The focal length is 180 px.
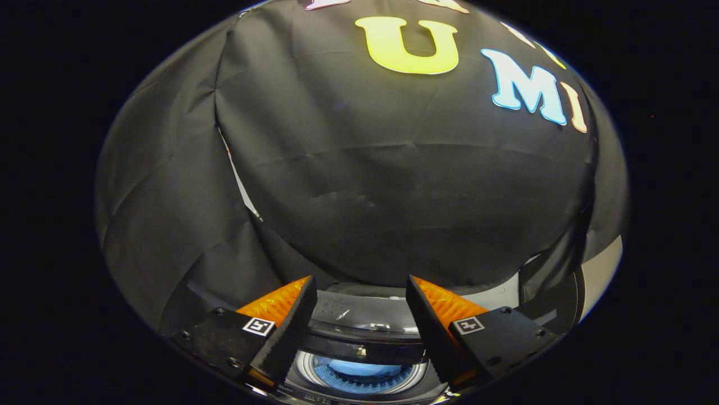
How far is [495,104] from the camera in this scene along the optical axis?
37.3 centimetres

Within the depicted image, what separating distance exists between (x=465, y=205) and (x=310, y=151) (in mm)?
570

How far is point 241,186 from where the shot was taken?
52.4cm

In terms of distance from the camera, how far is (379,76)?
383 mm

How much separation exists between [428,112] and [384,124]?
0.457 feet

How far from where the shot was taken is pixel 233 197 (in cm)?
50.1

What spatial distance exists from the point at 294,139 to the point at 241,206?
0.320 metres

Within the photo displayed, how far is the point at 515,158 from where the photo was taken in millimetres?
462

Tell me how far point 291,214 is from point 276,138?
0.316m

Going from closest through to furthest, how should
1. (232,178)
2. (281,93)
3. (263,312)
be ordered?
(263,312) → (281,93) → (232,178)

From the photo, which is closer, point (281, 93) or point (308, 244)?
point (281, 93)

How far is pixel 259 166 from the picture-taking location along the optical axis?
1.623ft

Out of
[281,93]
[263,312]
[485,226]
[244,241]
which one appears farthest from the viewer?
[485,226]

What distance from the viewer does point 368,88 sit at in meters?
0.407

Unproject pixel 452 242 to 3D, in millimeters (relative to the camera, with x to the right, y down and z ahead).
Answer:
(357, 151, 686)

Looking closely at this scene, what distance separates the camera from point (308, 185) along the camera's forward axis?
577 mm

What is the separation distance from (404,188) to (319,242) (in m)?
0.412

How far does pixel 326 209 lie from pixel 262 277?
41.8 cm

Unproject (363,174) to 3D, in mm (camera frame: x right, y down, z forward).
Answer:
(-5, -127, 570)

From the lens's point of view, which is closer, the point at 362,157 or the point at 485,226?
the point at 362,157

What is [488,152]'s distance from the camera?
483mm

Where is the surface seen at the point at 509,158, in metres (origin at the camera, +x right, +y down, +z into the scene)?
(0.502, -0.206, 0.471)

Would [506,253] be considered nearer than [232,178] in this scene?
No
